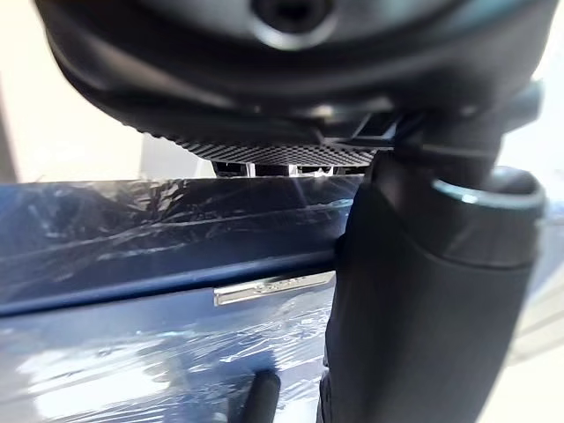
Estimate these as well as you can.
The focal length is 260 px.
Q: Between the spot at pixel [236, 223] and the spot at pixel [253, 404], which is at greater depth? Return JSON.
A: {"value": "spot at pixel [253, 404]"}
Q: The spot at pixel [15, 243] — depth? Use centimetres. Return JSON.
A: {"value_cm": 7}
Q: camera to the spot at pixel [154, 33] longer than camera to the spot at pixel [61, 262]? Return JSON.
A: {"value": false}
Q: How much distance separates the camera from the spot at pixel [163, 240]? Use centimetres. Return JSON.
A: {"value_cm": 7}
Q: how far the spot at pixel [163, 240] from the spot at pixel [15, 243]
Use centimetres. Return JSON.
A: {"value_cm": 4}
